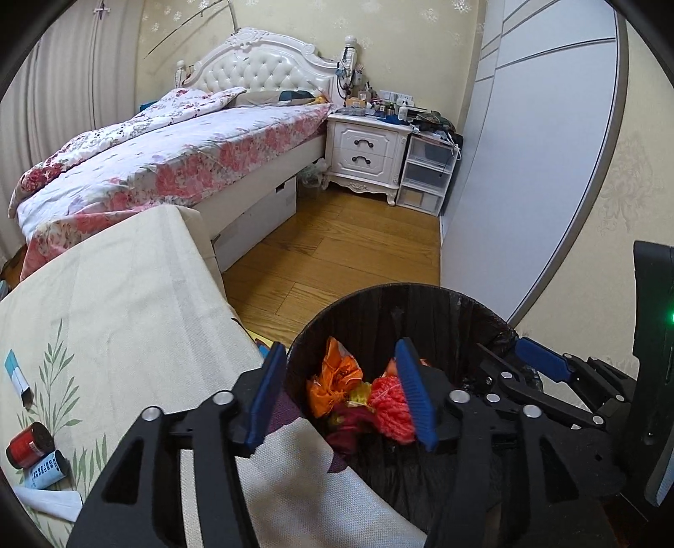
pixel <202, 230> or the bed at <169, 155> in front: pixel <202, 230>
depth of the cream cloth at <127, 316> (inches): 6
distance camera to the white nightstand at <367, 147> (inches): 58
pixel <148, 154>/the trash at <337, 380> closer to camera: trash at <337, 380>
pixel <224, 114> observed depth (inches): 45
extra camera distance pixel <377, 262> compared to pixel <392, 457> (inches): 41
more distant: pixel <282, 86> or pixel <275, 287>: pixel <282, 86>
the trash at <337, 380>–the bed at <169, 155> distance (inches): 28
